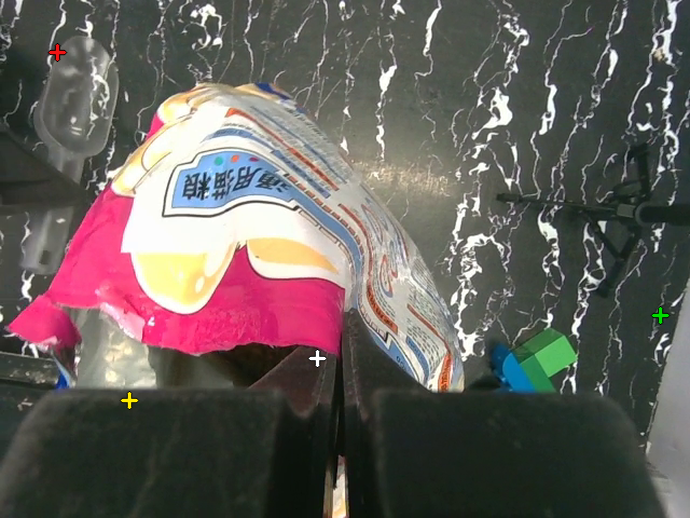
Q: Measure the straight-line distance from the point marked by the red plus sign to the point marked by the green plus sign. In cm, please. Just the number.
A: 70.9
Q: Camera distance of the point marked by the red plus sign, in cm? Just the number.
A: 41.8
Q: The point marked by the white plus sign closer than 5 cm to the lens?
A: no
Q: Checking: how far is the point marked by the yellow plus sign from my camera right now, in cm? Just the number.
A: 3.4
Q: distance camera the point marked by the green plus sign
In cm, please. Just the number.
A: 48.3
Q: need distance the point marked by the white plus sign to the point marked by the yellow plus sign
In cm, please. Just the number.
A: 6.5
